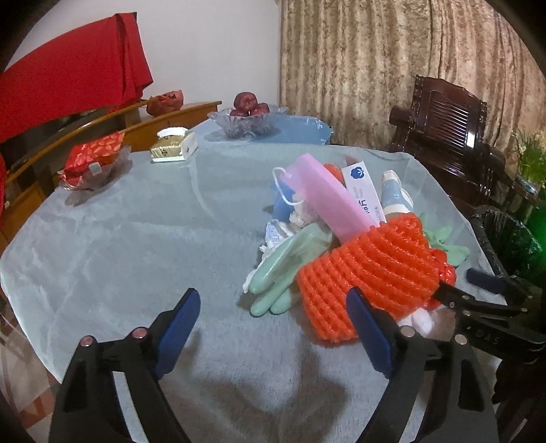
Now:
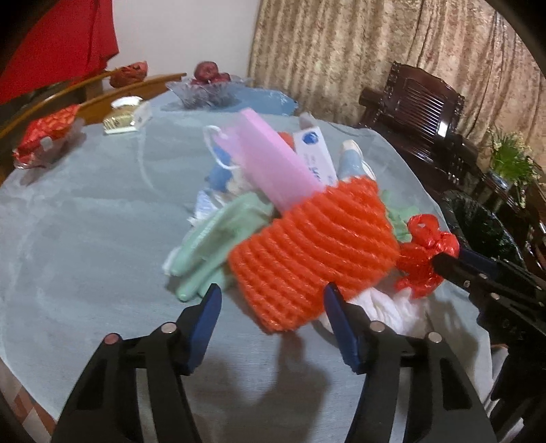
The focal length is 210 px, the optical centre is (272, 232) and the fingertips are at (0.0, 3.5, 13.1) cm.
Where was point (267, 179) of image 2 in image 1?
[326, 212]
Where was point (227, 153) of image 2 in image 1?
[291, 191]
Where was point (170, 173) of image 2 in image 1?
[227, 203]
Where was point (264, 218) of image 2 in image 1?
[325, 245]
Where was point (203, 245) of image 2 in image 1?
[277, 268]
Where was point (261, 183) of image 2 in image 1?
[321, 215]
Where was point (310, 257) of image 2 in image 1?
[359, 278]
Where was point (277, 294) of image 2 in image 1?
[328, 308]
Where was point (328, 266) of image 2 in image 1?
[373, 288]
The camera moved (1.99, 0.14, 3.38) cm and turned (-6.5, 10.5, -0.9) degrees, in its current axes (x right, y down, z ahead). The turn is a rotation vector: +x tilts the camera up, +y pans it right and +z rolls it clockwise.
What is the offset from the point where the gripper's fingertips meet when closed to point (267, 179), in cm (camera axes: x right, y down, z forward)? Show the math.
Match in image 1: (326, 212)
Lens distortion: too large to triangulate
Estimated depth ~ 15.5 cm
Right of the camera = (x - centre x) * depth / focal length = (267 - 272) * 15.5 / 210 = -0.4 cm
Down from the camera = (y - centre y) * depth / focal length = (179 - 232) * 15.5 / 210 = -3.9 cm
From the fingertips = (right, down, depth) - fingertips = (-0.4, -3.9, 15.5) - (0.0, 3.5, 13.1) = (-0.4, -7.4, 2.4) cm
Between the fingers? no
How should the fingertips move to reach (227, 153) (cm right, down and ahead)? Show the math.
Match in image 1: (291, 191)
Lens distortion: too large to triangulate
Estimated depth ~ 16.2 cm
Right of the camera ~ -3.8 cm
Down from the camera ~ -6.5 cm
From the fingertips = (right, down, depth) - fingertips = (-3.8, -6.5, 16.2) - (0.0, 3.5, 13.1) = (-3.8, -10.0, 3.1) cm
Between the fingers? no
